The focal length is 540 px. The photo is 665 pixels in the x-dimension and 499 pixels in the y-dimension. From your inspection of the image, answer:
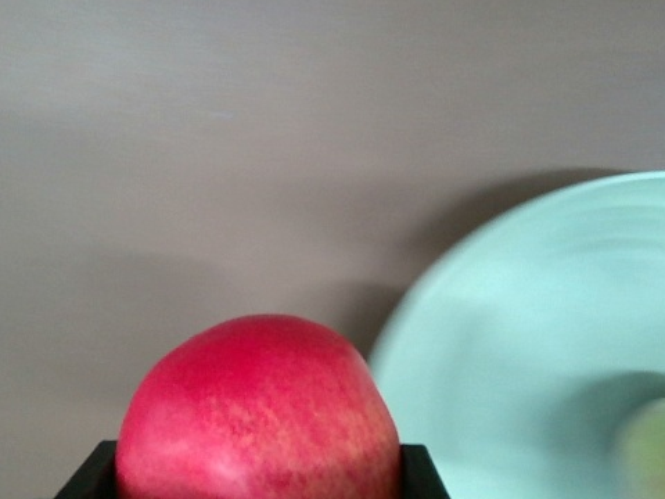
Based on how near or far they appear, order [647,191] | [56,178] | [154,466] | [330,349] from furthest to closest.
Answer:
[56,178]
[647,191]
[330,349]
[154,466]

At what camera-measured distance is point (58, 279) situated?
9.96 inches

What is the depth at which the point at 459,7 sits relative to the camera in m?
0.224

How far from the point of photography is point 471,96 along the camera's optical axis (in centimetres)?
23.0

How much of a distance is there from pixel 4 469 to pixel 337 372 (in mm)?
247

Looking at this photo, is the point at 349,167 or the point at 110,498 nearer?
the point at 110,498

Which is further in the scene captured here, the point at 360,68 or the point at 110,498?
the point at 360,68

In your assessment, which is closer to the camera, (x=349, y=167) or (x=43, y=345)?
(x=349, y=167)

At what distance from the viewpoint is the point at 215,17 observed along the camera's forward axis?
8.96 inches

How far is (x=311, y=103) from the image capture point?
23.3 cm

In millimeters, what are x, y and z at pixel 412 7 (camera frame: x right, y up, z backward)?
(32, 99, -224)

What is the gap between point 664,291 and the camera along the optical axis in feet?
0.785

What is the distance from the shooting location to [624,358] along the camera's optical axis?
24.7 centimetres

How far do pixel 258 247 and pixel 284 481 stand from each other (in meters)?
0.145

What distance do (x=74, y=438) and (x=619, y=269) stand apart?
0.910 ft

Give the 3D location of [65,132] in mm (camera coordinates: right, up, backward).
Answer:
(-122, 53, -239)

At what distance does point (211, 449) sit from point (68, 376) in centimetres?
18.7

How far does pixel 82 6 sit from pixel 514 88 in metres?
0.188

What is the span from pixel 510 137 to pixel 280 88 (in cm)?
10.0

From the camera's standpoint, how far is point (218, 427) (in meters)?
0.115

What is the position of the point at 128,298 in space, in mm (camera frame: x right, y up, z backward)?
(-99, -24, -254)

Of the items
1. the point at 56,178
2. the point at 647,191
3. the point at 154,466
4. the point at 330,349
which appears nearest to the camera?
the point at 154,466

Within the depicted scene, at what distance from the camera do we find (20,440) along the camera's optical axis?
27.2 centimetres
